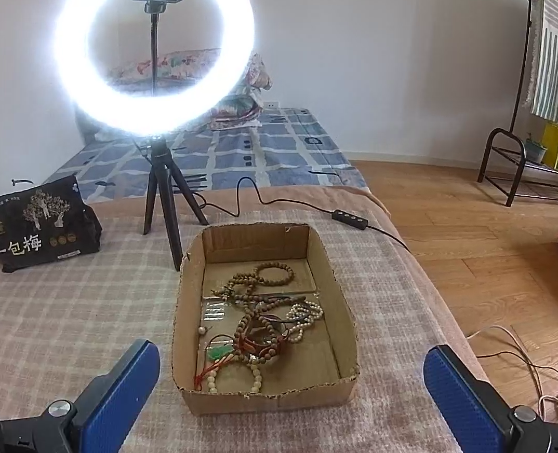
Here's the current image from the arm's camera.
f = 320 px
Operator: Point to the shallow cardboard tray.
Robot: <341, 325>
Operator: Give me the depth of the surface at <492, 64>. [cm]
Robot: The surface at <492, 64> sits 150.9 cm from the camera.
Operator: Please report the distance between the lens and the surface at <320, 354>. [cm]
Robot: Relative to the camera, the surface at <320, 354> sits at a depth of 33.7 cm.
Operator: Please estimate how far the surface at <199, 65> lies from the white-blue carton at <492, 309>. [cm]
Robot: I can't see the white-blue carton here.
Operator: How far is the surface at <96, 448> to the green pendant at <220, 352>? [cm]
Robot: distance from the surface at <96, 448> to the green pendant at <220, 352> is roughly 28.7 cm
